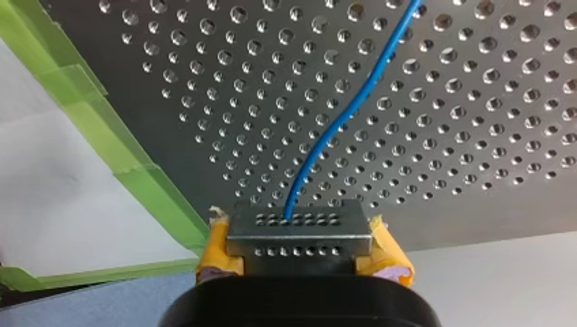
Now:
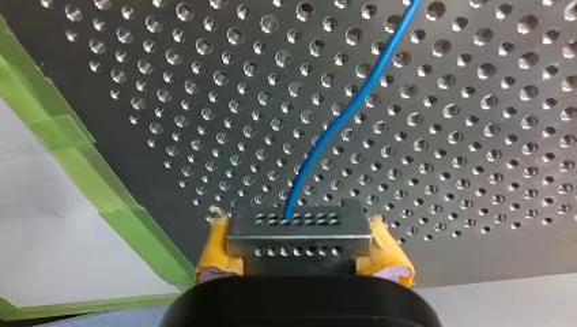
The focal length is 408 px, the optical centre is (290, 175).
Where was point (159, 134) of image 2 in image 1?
[174, 83]
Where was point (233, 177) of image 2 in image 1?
[251, 130]
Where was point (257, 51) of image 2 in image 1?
out of view
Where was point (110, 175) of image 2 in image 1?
[124, 131]
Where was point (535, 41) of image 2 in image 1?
out of view
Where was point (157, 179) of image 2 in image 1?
[172, 134]
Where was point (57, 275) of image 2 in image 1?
[73, 242]
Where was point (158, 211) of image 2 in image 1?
[174, 170]
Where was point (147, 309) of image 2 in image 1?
[164, 277]
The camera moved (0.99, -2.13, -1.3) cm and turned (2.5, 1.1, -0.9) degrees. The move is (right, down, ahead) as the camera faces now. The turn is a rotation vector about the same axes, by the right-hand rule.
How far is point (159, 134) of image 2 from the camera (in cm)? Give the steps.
Same point in image 1: (174, 83)
Lens distortion: small
With the camera's turn undone = (174, 83) rotated by (-2.5, -1.1, 0.9) degrees = (168, 99)
Shift in y = 99 - 134 = -35 px
Pixels from centre = 99 - 175 = -76 px
Depth = (focal length * move down - pixels from centre * move ahead) / shift = (408 * (-2.13) - (-76) * (-1.3)) / (-35) = (-869.04 - 98.8) / (-35) = -967.84 / (-35) = 27.7 cm
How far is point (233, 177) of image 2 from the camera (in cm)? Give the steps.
Same point in image 1: (251, 130)
Lens distortion: small
With the camera's turn undone = (251, 130) rotated by (-2.5, -1.1, 0.9) degrees = (244, 147)
Shift in y = 147 - 177 = -30 px
Pixels from centre = 147 - 175 = -28 px
Depth = (focal length * move down - pixels from centre * move ahead) / shift = (408 * (-2.13) - (-28) * (-1.3)) / (-30) = (-869.04 - 36.4) / (-30) = -905.44 / (-30) = 30.2 cm
